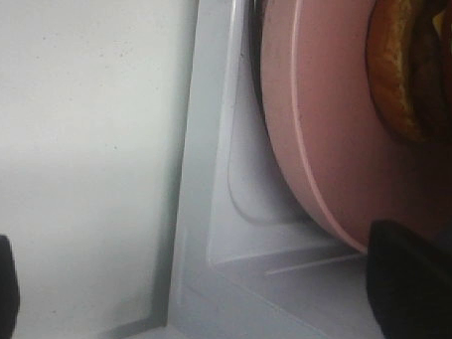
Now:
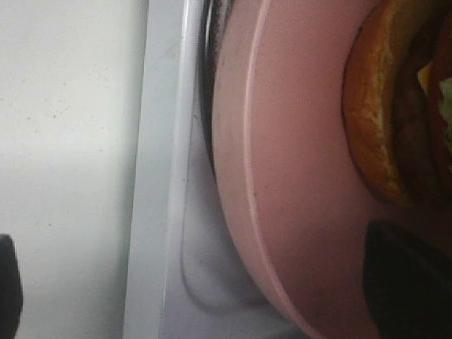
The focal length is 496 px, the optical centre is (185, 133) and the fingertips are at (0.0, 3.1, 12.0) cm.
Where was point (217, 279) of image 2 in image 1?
[257, 197]
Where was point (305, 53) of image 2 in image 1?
[336, 4]
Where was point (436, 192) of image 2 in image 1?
[446, 124]
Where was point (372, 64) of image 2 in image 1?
[393, 13]
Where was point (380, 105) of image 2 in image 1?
[400, 49]
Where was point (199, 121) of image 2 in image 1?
[245, 59]
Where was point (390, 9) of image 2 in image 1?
out of view
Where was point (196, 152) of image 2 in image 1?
[243, 85]
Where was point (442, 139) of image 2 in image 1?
out of view
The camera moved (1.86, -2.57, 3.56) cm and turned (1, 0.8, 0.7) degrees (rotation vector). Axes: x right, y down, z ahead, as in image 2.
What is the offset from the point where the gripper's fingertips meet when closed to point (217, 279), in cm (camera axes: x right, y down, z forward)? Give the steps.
Same point in image 1: (257, 197)
Lens distortion: small
Without the rotation = (257, 197) rotated by (-1, -0.8, -0.7) degrees = (251, 205)
Disparity in y = 205 - 279 = -74 px
Pixels from centre = 205 - 133 = 72 px
Depth = (focal length * move down - pixels from centre * move ahead) / disparity = (496 * (-2.57) - 72 * 3.56) / (-74) = (-1274.72 - 256.32) / (-74) = -1531.04 / (-74) = 20.7 cm
Right of the camera = (x - centre x) * depth / focal length = (217 - 185) * 20.7 / 496 = 1.3 cm
Down from the camera = (y - centre y) * depth / focal length = (279 - 133) * 20.7 / 496 = 6.1 cm
From the fingertips = (right, down, depth) - fingertips = (1.3, 6.1, 20.7) - (0.0, 3.1, 12.0) = (1.3, 3.0, 8.7) cm
Between the fingers? no
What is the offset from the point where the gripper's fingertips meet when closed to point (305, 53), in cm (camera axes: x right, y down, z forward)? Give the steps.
Same point in image 1: (336, 4)
Lens distortion: small
Without the rotation = (336, 4) rotated by (-1, -0.8, -0.7) degrees = (326, 12)
Disparity in y = 12 - 53 = -41 px
Pixels from centre = 12 - 133 = -121 px
Depth = (focal length * move down - pixels from centre * move ahead) / disparity = (496 * (-2.57) - (-121) * 3.56) / (-41) = (-1274.72 - (-430.76)) / (-41) = -843.96 / (-41) = 20.6 cm
Right of the camera = (x - centre x) * depth / focal length = (305 - 185) * 20.6 / 496 = 5.0 cm
Down from the camera = (y - centre y) * depth / focal length = (53 - 133) * 20.6 / 496 = -3.3 cm
From the fingertips = (right, down, depth) - fingertips = (5.0, -3.3, 20.6) - (0.0, 3.1, 12.0) = (5.0, -6.4, 8.6) cm
Between the fingers? no
